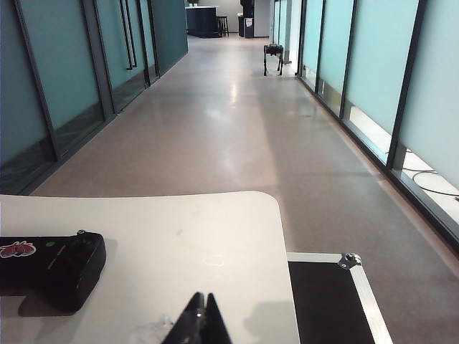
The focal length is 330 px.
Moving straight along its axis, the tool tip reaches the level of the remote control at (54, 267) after 8.4 inches.
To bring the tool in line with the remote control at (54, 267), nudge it left.
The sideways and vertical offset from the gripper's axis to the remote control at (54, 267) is 8.5 inches left and 9.0 inches down.
